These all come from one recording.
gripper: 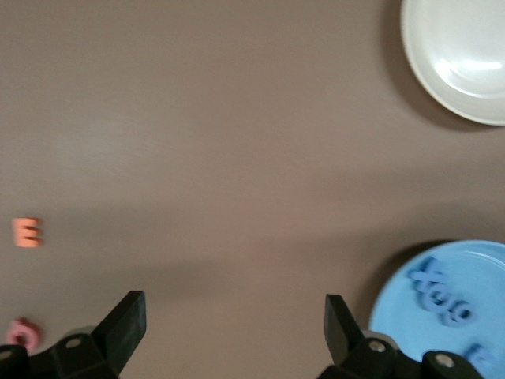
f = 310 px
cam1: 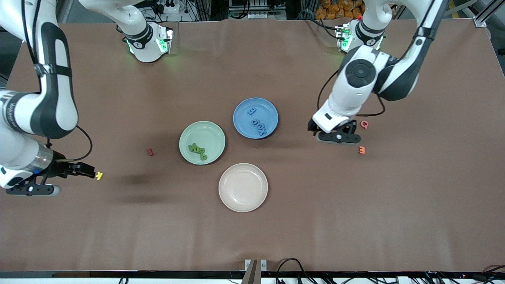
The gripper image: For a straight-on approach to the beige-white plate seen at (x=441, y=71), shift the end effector 8 inches to the right and 7 inches up.
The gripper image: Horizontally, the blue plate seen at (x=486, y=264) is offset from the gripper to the right.
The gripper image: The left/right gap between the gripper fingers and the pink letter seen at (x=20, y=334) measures 10 inches to the left.
